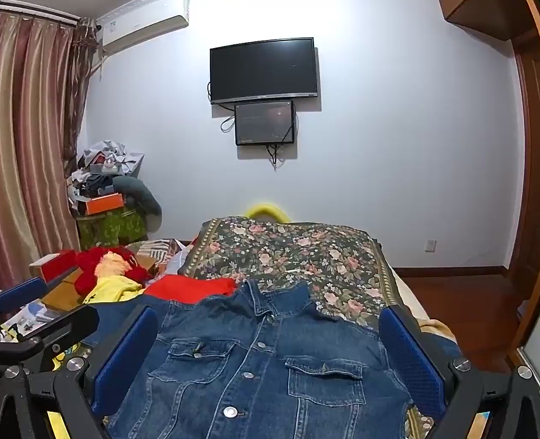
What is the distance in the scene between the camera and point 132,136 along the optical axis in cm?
190.7

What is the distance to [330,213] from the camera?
1.810m

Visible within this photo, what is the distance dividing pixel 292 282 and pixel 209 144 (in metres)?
1.431

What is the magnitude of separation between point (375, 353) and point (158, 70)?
2.239m

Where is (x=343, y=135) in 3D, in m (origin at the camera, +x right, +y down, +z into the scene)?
(0.488, -0.567, 1.648)

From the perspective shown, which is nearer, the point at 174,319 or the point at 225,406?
the point at 225,406

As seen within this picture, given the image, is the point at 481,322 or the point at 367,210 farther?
the point at 367,210

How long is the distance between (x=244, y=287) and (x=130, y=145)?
6.254 feet

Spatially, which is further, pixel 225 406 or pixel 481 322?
pixel 481 322

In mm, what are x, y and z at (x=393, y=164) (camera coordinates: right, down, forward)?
(844, -387, 1634)

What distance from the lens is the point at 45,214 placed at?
1.442 meters

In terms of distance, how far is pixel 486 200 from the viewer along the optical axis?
5.059 ft

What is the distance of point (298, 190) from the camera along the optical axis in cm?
180.6

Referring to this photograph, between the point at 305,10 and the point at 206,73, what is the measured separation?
87.8 cm

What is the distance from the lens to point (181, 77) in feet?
5.637

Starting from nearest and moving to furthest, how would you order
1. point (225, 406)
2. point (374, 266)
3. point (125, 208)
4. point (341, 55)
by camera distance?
point (225, 406)
point (374, 266)
point (341, 55)
point (125, 208)

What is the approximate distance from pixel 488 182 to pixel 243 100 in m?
1.943

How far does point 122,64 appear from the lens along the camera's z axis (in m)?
1.752

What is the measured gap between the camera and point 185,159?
188.3 cm

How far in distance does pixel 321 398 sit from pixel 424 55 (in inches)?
81.85

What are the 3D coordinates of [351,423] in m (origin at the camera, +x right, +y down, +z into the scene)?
(0.101, 0.242, 0.234)

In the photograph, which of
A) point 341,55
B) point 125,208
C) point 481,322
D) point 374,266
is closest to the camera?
point 374,266

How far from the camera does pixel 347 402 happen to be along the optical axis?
0.896 feet
